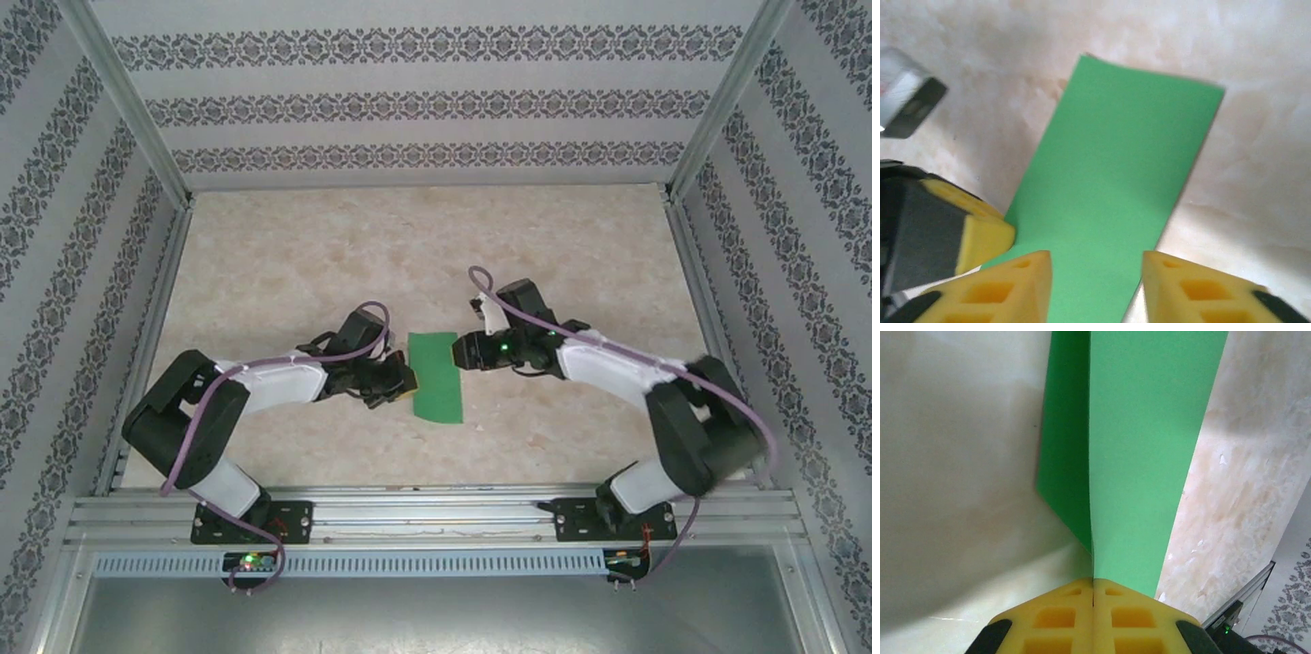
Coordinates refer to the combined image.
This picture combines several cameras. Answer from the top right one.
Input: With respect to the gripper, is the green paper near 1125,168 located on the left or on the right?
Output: right
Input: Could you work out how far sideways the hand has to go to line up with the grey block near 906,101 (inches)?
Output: left: 3.9 inches
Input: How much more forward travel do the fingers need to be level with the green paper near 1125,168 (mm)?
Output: ~77 millimeters
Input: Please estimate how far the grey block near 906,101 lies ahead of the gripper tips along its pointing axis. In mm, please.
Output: ~70 millimeters
